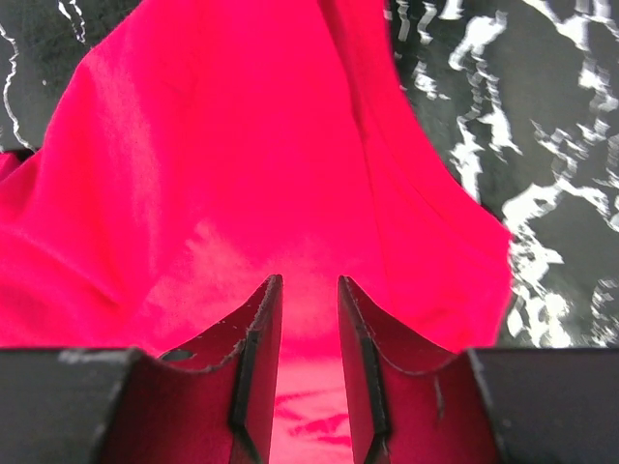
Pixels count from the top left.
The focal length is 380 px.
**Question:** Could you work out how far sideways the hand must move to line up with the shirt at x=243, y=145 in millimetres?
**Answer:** 29 millimetres to the left.

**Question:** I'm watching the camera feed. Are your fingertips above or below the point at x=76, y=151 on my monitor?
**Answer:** Below.

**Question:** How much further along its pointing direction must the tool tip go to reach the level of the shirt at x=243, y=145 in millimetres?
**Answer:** 59 millimetres.

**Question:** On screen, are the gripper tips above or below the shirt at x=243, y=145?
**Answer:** Below.

